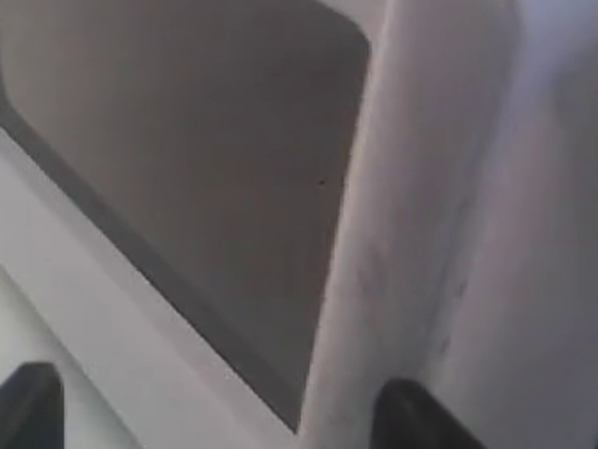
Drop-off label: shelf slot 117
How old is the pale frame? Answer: I can't tell the frame's age from a photo.
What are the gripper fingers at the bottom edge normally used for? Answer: They are normally used for grasping and holding objects.
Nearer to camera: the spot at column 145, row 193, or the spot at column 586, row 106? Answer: the spot at column 586, row 106
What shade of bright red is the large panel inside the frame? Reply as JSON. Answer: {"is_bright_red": false, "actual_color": "grey"}
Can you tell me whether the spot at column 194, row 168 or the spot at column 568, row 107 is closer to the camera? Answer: the spot at column 568, row 107
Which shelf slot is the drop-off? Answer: The drop-off is shelf slot 117.
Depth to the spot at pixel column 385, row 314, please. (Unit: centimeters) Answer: approximately 12.8 cm
